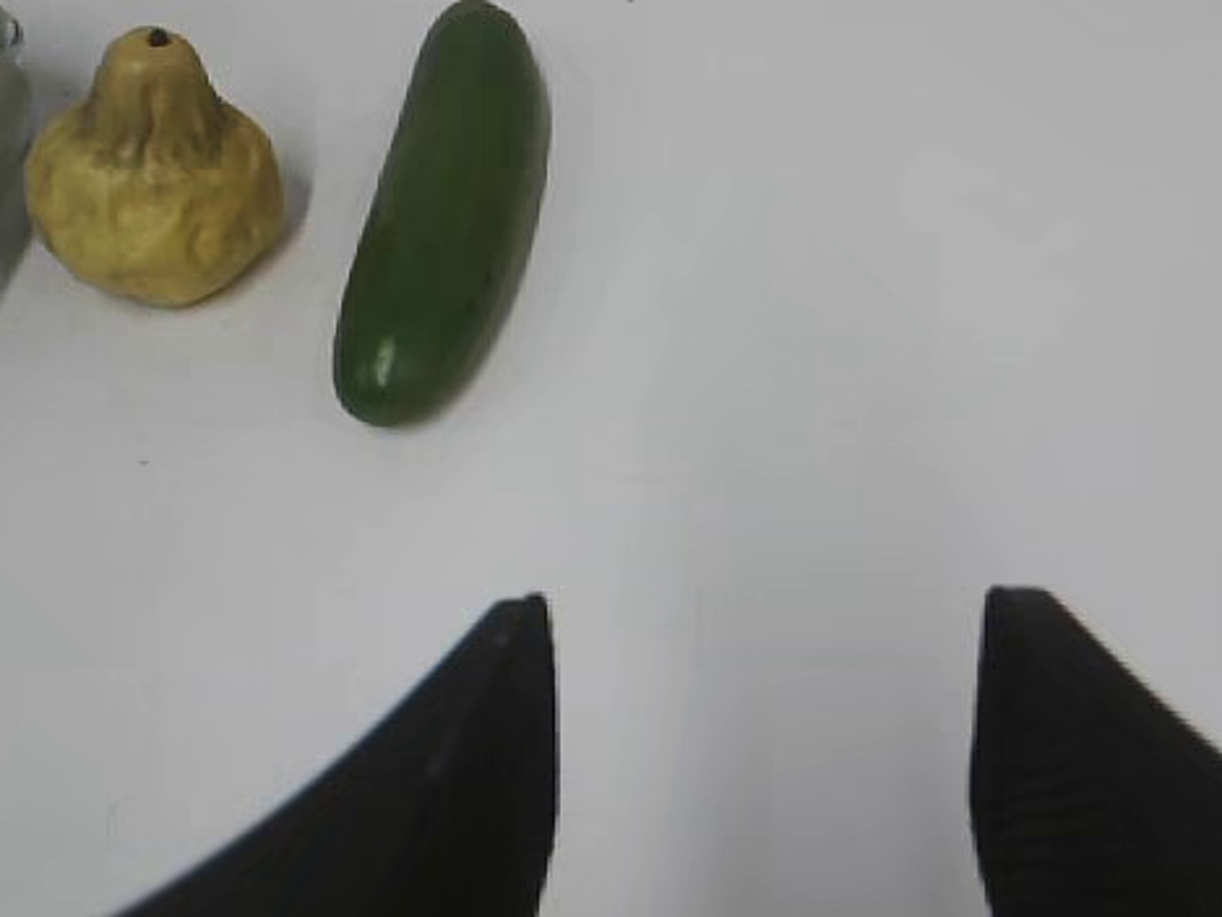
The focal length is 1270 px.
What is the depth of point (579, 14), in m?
0.525
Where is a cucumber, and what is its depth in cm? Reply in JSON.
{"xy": [444, 212], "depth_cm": 41.1}
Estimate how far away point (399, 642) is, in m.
0.363
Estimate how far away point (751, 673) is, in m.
0.359
